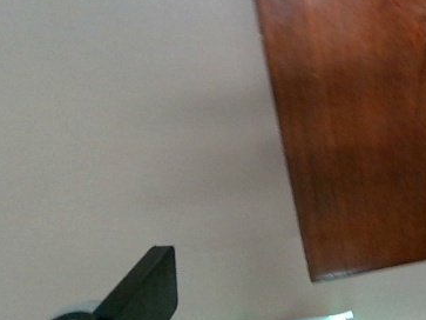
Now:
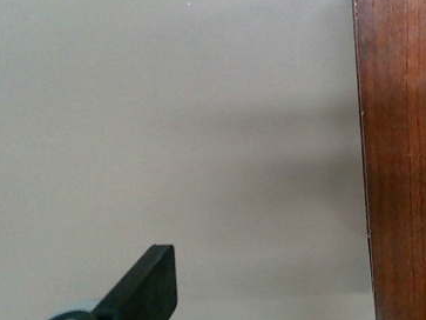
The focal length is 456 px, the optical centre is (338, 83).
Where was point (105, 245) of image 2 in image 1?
[33, 219]
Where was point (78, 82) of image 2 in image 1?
out of view
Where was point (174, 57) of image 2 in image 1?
[78, 12]
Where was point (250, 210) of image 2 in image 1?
[182, 164]
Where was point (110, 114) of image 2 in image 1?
[17, 81]
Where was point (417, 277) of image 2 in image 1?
[338, 200]
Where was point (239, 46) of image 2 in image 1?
out of view
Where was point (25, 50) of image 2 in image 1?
out of view
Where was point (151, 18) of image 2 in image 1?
out of view
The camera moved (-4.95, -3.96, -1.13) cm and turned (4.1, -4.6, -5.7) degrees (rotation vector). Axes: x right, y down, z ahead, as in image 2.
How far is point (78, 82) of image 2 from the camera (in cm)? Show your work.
Match in image 1: out of view, so can't triangulate
Depth by eye ≈ 58.6 cm
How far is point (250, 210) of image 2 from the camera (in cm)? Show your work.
Match in image 1: (182, 164)
Lens distortion: small
With the camera's turn undone = (182, 164) rotated by (-4.1, 4.6, 5.7) degrees = (211, 182)
Disparity in x = 211 - 250 = -39 px
Pixels from centre = 211 - 338 = -127 px
Depth = (focal length × move right - pixels from centre × move ahead) / disparity = (456 × (-4.95) - (-127) × (-1.13)) / (-39) = (-2257.2 - 143.51) / (-39) = -2400.71 / (-39) = 61.6 cm
